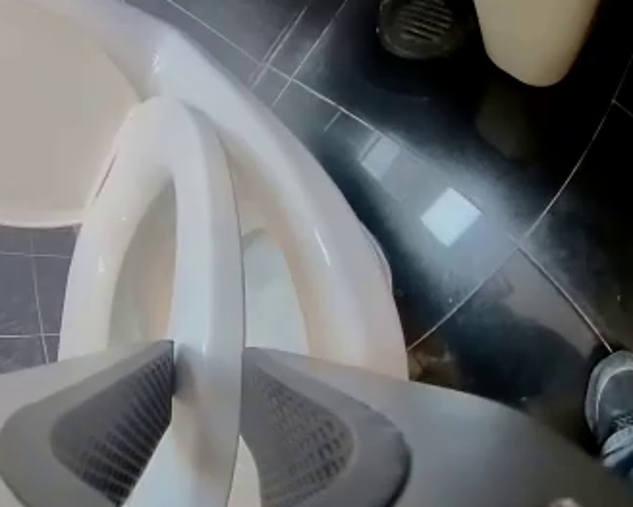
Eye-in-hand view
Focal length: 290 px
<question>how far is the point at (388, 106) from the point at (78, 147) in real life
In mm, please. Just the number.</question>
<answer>579</answer>
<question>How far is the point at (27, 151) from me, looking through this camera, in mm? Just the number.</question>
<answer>248</answer>
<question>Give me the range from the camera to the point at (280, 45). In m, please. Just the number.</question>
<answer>0.661</answer>
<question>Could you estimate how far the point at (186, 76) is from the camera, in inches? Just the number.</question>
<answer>10.6</answer>
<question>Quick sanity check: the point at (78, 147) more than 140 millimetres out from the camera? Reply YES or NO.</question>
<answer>YES</answer>
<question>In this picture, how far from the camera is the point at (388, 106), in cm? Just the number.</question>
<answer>57.2</answer>
